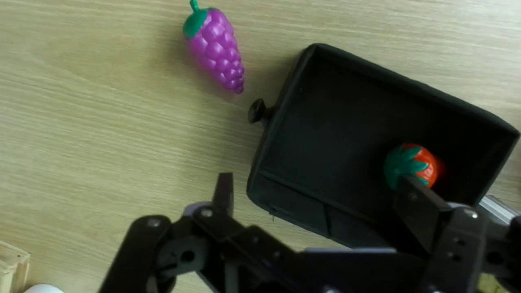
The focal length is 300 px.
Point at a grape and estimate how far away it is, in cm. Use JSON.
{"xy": [219, 53], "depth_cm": 24.9}
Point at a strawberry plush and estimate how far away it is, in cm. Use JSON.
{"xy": [415, 163], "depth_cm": 24.9}
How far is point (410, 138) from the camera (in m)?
0.287
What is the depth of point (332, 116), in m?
0.290
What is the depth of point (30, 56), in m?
0.311
